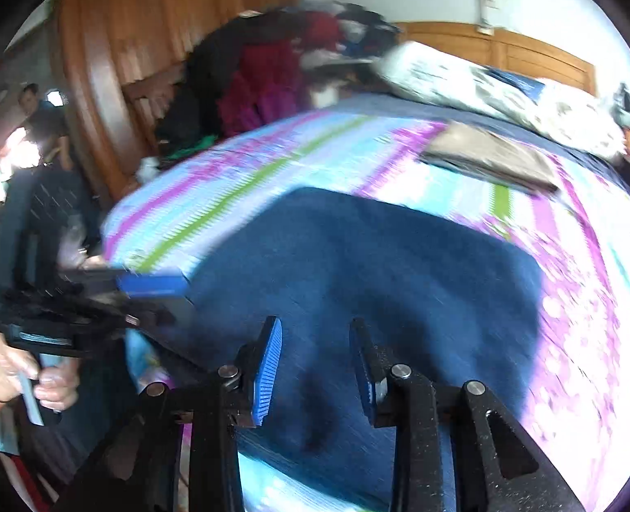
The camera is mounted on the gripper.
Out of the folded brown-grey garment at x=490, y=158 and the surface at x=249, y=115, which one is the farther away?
surface at x=249, y=115
